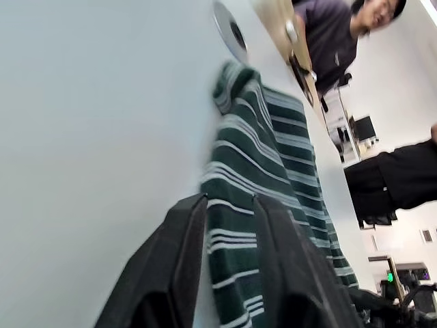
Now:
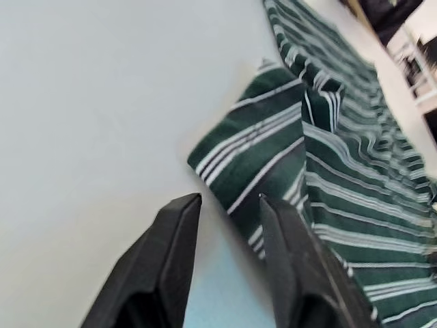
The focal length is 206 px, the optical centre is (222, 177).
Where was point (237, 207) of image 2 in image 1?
moved
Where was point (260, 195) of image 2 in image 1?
moved
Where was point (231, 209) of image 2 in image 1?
moved
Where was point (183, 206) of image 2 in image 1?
on the gripper
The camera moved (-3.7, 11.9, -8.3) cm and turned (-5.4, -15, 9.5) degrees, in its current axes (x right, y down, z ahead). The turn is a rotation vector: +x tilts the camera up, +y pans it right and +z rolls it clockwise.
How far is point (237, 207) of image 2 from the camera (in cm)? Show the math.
Same point in image 1: it moved, so can't triangulate
Depth: about 10.9 cm
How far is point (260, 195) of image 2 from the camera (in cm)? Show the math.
Same point in image 1: it moved, so can't triangulate
Depth: about 11.2 cm
